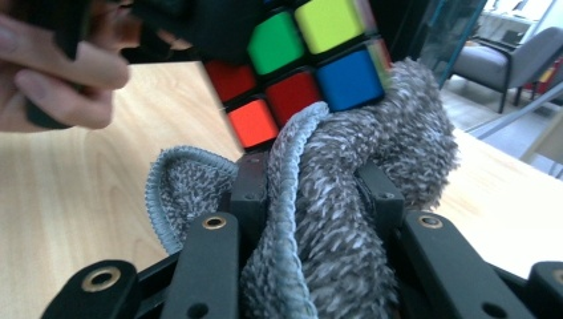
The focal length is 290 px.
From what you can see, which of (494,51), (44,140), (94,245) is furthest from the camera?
(494,51)

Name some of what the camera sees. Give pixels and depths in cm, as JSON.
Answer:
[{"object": "grey fluffy cloth", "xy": [325, 205], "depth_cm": 7.0}, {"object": "cube", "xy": [306, 60], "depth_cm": 11.7}]

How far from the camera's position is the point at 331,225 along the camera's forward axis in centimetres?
6.8

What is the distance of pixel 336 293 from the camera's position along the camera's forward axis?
0.202 feet

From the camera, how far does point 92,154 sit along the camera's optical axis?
252 mm

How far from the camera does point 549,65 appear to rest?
264.9 centimetres

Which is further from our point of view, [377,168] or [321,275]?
[377,168]

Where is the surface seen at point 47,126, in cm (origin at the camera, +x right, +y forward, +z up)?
(-12.7, 15.5, 1.8)

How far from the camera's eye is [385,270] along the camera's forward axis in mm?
67

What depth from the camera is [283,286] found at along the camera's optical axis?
60 millimetres

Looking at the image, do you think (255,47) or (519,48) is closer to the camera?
(255,47)

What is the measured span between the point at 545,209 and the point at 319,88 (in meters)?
0.344

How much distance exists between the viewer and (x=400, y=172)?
94 mm

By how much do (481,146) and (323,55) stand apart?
1.337 ft

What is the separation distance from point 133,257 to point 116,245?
0.016 metres

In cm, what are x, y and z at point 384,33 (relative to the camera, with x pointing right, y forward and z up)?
(45.8, 127.0, 55.4)

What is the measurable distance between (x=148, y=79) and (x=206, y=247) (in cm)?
39.6

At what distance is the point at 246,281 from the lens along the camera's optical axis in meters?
0.066
